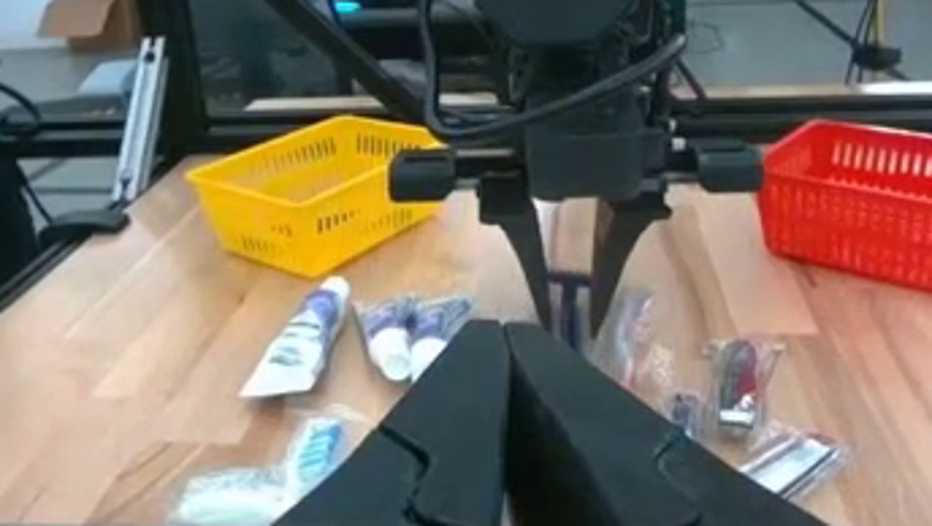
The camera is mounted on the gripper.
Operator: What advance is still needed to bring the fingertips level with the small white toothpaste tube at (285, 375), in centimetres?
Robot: 26.7 cm from the fingertips.
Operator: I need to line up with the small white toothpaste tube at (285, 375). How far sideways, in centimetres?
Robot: Looks like 8.2 cm left.
